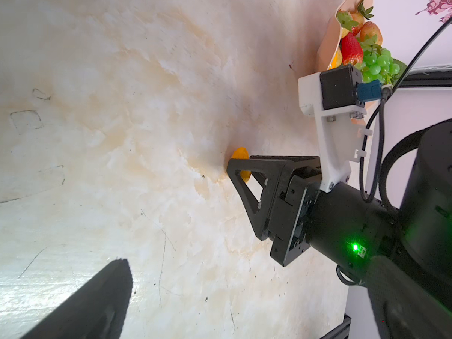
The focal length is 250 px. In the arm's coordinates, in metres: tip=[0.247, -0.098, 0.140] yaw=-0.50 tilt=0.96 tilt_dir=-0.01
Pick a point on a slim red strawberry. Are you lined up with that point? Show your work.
Slim red strawberry: pixel (352, 53)
Where the gripper would land if it went straight down: (100, 202)
Gap right in the image ≈ 0.351 m
Gap up in the image ≈ 0.145 m
Image right, in the arm's axes = (cos(yaw), sin(yaw)) = (cos(-0.50), sin(-0.50)) = (0.878, -0.479)
Image up, in the arm's axes = (-sin(yaw), cos(yaw)) = (0.479, 0.878)
Move = gap right × image right + gap up × image up = 0.351 × (0.878, -0.479) + 0.145 × (0.479, 0.878) = (0.378, -0.041) m
New position = tip + move = (0.247, -0.098) + (0.378, -0.041) = (0.625, -0.139) m
Distance to move = √(0.378² + (-0.041)²) = 0.380 m
Lined up (within 0.02 m)? 0.380 ≥ 0.02, so no
